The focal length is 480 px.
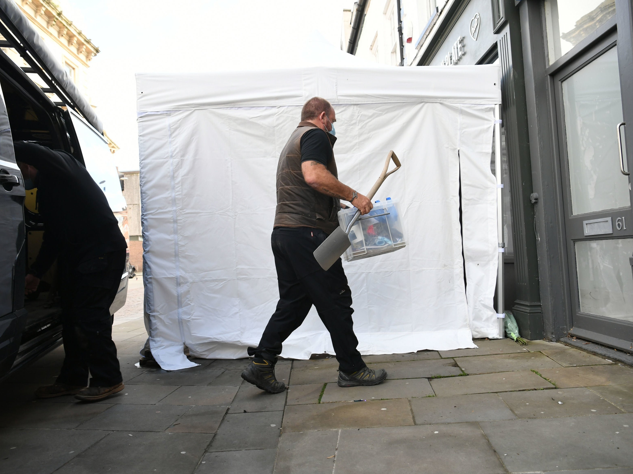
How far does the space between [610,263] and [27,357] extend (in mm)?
3941

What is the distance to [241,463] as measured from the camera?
2.15 metres

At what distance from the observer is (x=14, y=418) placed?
2.85 metres

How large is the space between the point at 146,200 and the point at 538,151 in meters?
3.37

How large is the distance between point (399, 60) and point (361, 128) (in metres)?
5.91

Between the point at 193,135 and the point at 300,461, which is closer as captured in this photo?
the point at 300,461

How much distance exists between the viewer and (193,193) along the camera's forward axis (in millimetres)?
4191

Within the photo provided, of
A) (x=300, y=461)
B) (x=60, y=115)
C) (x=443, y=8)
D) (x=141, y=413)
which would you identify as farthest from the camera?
(x=443, y=8)

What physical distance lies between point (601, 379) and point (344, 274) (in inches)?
66.9

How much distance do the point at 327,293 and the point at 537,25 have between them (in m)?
3.03

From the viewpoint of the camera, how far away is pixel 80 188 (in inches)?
123

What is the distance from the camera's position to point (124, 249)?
3377mm

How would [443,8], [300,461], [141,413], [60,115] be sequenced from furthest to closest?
[443,8] → [60,115] → [141,413] → [300,461]

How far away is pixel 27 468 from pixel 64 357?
2.33 metres

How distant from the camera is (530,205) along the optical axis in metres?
4.19

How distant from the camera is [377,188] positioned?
3074 millimetres

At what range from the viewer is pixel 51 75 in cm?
334

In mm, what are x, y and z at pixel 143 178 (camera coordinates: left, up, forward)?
(1512, 514, 4191)

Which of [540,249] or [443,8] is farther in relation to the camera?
[443,8]

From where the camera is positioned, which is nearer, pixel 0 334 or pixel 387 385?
pixel 0 334

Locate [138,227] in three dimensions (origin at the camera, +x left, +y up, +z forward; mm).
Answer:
(8041, 452, 21703)

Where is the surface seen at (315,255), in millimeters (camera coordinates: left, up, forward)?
(5, -113, 3006)

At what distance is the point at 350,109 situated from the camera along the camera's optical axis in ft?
13.9
